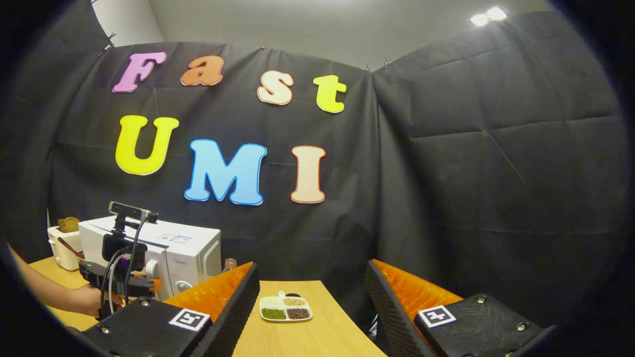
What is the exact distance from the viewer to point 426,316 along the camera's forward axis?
0.065m

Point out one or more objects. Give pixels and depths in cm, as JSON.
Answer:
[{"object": "divided dish", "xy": [285, 309], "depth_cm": 56.5}]

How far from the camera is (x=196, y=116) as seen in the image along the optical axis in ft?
2.704

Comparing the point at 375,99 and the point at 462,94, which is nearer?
the point at 462,94

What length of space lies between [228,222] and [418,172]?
81.6 centimetres

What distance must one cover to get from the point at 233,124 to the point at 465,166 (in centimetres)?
94.5

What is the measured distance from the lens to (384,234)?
84.1 cm

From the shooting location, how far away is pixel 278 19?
1.532 metres

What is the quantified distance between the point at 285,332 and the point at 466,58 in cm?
117.3

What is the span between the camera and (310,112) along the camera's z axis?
100.2cm

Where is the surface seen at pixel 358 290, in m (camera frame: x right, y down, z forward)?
(0.221, 0.662, 0.955)

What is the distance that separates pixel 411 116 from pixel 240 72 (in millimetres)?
851

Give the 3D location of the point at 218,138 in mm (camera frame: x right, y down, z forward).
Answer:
(-439, -200, 857)

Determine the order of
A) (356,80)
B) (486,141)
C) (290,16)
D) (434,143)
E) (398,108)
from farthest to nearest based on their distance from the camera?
(290,16) > (356,80) > (398,108) > (434,143) > (486,141)

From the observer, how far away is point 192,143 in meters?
0.814

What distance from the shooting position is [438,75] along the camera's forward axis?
649mm

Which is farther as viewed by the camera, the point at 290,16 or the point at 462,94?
the point at 290,16

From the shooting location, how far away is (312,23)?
1554 millimetres
